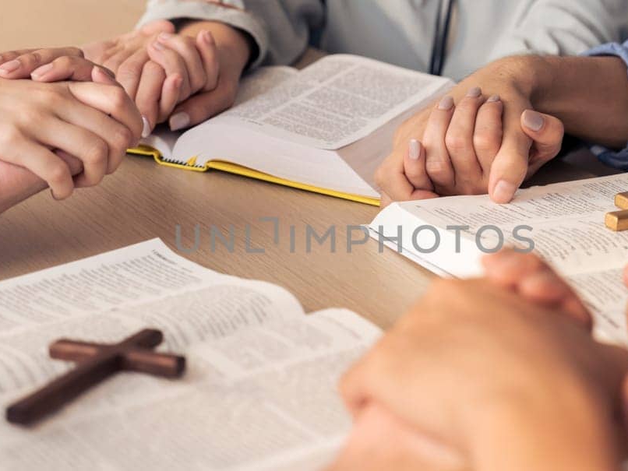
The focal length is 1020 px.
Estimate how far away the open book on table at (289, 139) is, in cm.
117.2
